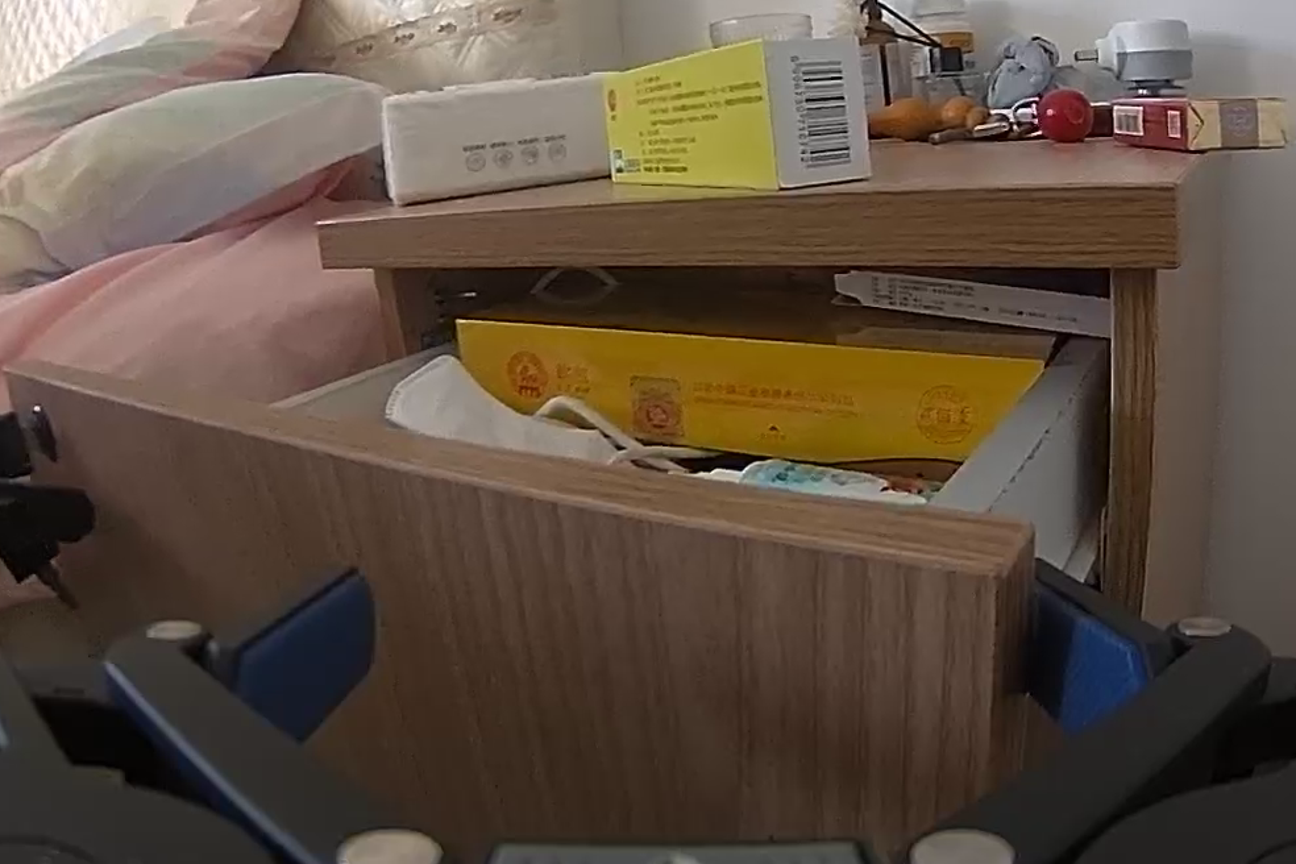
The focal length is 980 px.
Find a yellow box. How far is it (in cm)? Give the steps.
Location: (790, 378)
Edges: (743, 452), (758, 299)
Size in the image = √((758 − 743)² + (452 − 299)²) = 154 px
Real size ≈ 6.6 cm
Depth = focal length × real size / size in the image = 980 × 6.6 / 154 = 42.0 cm
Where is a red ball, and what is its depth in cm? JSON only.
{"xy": [1068, 117], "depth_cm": 47.8}
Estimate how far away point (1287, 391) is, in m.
0.641
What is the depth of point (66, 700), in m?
0.075
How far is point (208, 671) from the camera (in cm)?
8.6
